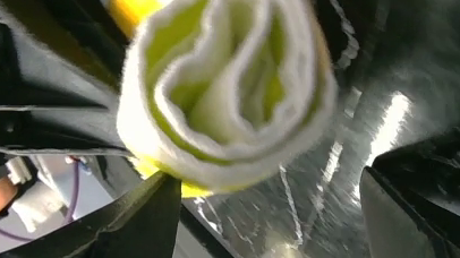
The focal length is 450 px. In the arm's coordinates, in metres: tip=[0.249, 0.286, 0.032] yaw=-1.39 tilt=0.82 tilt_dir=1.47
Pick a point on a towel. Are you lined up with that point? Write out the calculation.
Towel: pixel (229, 95)
Going straight down, the gripper lands at: (319, 141)
Gap right in the picture: about -0.002 m
Gap up in the picture: about 0.037 m
Picture right, in the arm's axes = (cos(yaw), sin(yaw)) = (cos(-1.39), sin(-1.39)) = (0.180, -0.984)
Picture up, in the arm's axes = (-sin(yaw), cos(yaw)) = (0.984, 0.180)
Move = gap right * picture right + gap up * picture up = -0.002 * (0.180, -0.984) + 0.037 * (0.984, 0.180) = (0.036, 0.009) m
Target = tip + move = (0.249, 0.286) + (0.036, 0.009) = (0.285, 0.295) m
Distance to move = sqrt(0.036^2 + 0.009^2) = 0.037 m
Lined up (within 0.02 m)? 0.037 >= 0.02, so no
